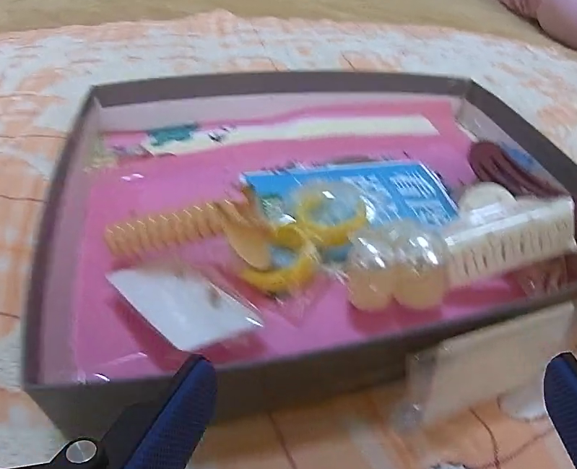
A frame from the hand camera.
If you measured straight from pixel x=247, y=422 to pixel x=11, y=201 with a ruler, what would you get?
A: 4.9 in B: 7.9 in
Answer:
B
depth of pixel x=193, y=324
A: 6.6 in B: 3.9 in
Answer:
A
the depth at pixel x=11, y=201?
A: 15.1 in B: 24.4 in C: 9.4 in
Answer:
C
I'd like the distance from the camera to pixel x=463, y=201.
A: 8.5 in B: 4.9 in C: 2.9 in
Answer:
A
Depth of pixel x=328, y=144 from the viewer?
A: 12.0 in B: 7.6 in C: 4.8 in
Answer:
A
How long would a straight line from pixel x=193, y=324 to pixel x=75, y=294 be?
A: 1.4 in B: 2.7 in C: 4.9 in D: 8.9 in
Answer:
B
